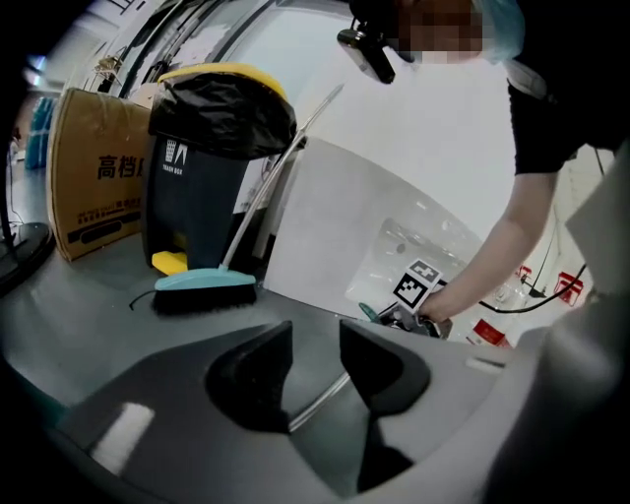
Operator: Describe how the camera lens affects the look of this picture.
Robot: The picture has strong wide-angle distortion, with curved lines and dark corners.
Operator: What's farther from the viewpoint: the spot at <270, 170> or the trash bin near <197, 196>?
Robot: The spot at <270, 170>
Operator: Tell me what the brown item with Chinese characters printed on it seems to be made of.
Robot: It seems to be made of cardboard.
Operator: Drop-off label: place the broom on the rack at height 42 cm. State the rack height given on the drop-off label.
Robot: 42 cm
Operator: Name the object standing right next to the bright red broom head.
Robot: The broom head is light blue, not red; a trash bin stands by it.
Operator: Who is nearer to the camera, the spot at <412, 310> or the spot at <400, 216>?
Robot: The spot at <412, 310>
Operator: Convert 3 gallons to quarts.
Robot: 12 quarts
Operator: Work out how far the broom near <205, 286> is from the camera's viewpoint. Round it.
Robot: Approximately 12 in
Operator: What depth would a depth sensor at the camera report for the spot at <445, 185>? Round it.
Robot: Approximately 21 in
